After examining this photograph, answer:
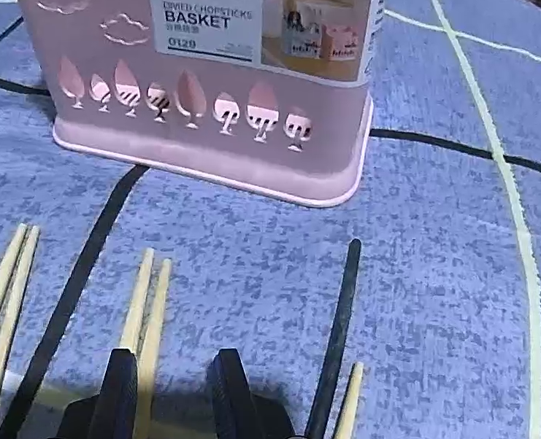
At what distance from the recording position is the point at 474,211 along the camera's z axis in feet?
0.598

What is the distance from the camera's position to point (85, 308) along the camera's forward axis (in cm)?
14.0

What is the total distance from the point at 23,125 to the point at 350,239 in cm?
17.0

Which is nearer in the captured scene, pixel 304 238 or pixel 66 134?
pixel 304 238

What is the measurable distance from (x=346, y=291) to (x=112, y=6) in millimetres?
129

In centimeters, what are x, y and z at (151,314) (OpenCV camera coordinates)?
(-3.9, 3.1, 14.1)

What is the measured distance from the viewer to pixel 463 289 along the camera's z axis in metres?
0.156

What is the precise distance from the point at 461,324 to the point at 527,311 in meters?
0.033

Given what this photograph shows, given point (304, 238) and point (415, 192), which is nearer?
point (304, 238)

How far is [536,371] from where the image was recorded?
0.136m

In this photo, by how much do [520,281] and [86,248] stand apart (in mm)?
171

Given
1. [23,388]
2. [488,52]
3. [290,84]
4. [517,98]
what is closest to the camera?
[23,388]

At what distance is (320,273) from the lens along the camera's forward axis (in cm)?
15.7

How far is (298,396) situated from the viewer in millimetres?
128

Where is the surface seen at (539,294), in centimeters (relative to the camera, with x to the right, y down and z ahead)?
(11.1, 2.7, 15.6)

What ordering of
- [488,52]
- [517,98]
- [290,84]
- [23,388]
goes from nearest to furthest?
[23,388]
[290,84]
[517,98]
[488,52]

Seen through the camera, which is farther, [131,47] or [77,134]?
[77,134]

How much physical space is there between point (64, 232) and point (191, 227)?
0.163ft

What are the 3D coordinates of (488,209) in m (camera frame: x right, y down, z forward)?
(0.098, -0.006, 0.184)

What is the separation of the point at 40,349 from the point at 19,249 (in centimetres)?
4.5

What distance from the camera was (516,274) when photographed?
16.2 cm

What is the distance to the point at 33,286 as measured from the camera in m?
0.144

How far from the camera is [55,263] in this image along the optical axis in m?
0.151
